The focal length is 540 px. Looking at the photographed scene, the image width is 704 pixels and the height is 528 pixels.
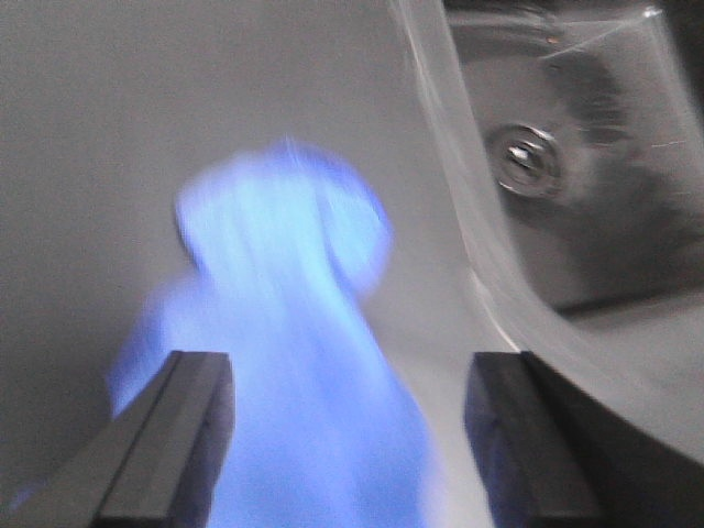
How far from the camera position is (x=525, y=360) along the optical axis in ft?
0.345

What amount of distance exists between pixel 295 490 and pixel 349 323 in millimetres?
60

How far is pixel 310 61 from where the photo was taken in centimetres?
24.4

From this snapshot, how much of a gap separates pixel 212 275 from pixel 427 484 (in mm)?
108

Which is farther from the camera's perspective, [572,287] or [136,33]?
[572,287]

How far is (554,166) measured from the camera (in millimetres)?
670

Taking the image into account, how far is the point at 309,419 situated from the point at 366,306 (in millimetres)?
47

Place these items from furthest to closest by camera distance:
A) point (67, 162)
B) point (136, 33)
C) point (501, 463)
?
1. point (136, 33)
2. point (67, 162)
3. point (501, 463)

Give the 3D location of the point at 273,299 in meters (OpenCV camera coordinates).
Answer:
(-0.030, 0.020, 0.205)

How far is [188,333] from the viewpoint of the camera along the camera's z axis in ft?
0.636

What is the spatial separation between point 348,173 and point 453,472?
12.3cm

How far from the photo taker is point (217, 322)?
197 millimetres

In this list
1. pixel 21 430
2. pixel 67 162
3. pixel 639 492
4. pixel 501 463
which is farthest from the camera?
pixel 67 162

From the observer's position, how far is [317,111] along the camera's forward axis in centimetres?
23.7

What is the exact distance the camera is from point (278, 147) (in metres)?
0.226

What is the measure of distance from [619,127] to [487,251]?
0.533 metres

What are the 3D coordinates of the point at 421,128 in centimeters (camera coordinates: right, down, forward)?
(3.1, -5.3, 24.7)

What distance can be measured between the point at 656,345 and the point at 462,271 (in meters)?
0.091

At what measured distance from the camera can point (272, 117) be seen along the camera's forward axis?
0.230 metres

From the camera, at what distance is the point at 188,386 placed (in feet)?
0.321

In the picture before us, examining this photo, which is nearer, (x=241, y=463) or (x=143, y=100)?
(x=241, y=463)

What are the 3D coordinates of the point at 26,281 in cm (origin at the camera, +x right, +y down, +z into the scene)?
(-11.0, 1.2, 18.7)
